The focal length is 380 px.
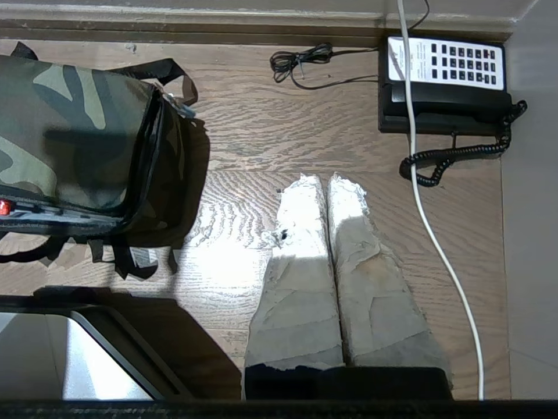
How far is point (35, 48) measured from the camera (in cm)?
70.8

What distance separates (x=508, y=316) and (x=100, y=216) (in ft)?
2.116

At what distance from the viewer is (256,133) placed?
66.8 cm

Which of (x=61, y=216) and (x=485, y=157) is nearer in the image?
(x=61, y=216)

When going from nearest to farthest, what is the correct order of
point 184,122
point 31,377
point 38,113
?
point 31,377 → point 38,113 → point 184,122

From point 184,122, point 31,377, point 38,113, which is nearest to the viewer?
point 31,377

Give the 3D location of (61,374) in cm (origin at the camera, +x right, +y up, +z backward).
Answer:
(-21.5, -16.3, -37.7)

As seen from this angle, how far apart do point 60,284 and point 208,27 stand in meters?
0.505

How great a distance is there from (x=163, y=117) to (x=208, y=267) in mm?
258

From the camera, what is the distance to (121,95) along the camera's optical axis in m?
0.496

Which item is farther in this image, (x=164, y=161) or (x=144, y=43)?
(x=144, y=43)

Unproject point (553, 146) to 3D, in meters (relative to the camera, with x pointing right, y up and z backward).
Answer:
(0.384, 0.088, -0.512)

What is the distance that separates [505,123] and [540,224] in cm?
17.8

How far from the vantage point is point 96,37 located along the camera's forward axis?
69.2 cm

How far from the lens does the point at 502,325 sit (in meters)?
0.612

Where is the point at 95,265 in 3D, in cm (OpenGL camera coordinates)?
(-31.0, -9.4, -64.6)

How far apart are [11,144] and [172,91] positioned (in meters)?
0.260

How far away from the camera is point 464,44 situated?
63.0 cm

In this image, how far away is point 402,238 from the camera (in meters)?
0.632

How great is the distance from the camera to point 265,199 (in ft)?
2.132

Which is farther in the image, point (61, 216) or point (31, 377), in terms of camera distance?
point (61, 216)

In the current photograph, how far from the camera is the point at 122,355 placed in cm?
38.5

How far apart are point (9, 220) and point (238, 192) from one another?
32.3cm
